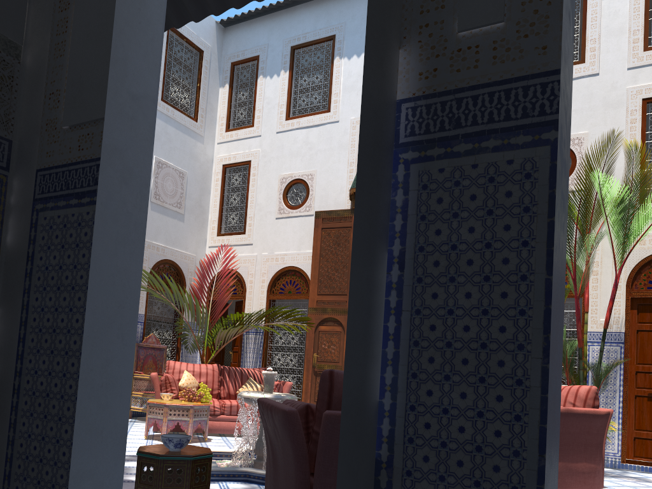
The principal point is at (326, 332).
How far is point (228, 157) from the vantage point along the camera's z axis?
24.2ft

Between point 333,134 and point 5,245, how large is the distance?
547 centimetres

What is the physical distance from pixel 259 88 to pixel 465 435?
721cm

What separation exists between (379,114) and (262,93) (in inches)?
268

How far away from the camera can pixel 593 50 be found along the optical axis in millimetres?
5292

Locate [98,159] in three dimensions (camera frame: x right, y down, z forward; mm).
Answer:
(-607, -462, 1488)

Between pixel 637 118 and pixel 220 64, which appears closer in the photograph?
pixel 637 118

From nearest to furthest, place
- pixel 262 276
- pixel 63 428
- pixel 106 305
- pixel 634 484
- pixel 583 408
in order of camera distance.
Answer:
pixel 106 305
pixel 63 428
pixel 583 408
pixel 634 484
pixel 262 276

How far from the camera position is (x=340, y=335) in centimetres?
625

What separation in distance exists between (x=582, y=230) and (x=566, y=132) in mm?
3772

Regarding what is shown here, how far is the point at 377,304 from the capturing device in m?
1.02

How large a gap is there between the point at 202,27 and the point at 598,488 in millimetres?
7033

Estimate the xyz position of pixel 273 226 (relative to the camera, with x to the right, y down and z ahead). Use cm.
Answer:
(-65, -132, 693)

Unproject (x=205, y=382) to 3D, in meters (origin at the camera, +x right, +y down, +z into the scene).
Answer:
(-1.22, 0.51, 5.65)

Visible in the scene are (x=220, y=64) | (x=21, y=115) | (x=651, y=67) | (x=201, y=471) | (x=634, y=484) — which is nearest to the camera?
(x=21, y=115)

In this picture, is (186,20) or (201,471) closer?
(201,471)

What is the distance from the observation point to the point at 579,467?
142 inches

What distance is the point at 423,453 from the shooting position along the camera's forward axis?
98cm

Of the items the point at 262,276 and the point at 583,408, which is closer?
the point at 583,408

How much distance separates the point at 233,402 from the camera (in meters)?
5.36

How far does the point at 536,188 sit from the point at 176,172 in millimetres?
6601

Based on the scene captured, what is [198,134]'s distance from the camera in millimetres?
7244

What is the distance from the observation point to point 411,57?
1066mm
